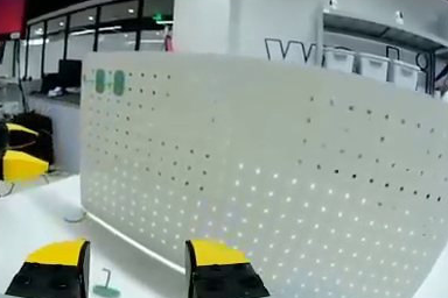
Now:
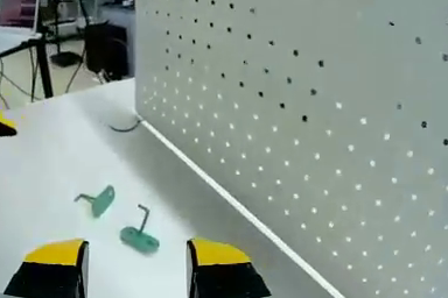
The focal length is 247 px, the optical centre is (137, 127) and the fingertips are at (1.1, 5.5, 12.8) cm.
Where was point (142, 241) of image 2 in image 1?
[108, 292]
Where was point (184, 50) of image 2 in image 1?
[120, 165]
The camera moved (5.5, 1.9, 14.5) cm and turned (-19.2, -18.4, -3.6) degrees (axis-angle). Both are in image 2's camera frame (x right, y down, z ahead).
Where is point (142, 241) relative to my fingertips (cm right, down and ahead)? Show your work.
In image 1: (108, 292)
Lens distortion: too large to triangulate
Depth by eye ~ 24.6 cm
Right of the camera ~ 0.6 cm
Down from the camera ~ 12.4 cm
Offset = (right, down, depth) - fingertips = (0.6, 12.4, 24.6) - (1.1, 5.5, 12.8) = (-0.5, 6.9, 11.8) cm
Between the fingers? no
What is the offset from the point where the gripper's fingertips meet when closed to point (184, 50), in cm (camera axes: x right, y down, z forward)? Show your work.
In image 1: (120, 165)
Lens distortion: too large to triangulate
Depth by eye ~ 29.6 cm
Right of the camera ~ 6.0 cm
Down from the camera ~ -9.7 cm
Offset = (right, down, depth) - fingertips = (6.0, -9.7, 29.6) - (1.1, 5.5, 12.8) = (4.9, -15.2, 16.8) cm
Between the fingers? no
